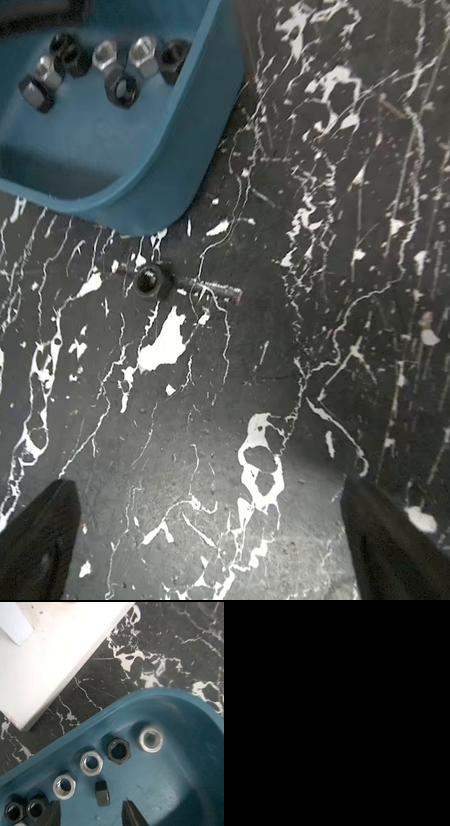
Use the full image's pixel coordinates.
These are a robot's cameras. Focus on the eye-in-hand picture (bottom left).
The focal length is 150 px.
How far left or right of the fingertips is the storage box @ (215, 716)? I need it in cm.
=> right: 8.0 centimetres
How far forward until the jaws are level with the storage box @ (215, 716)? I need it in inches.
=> 1.0 inches
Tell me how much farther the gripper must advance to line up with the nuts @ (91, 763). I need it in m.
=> 0.066 metres
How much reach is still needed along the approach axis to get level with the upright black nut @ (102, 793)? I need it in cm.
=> 3.6 centimetres
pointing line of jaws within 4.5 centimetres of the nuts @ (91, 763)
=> yes
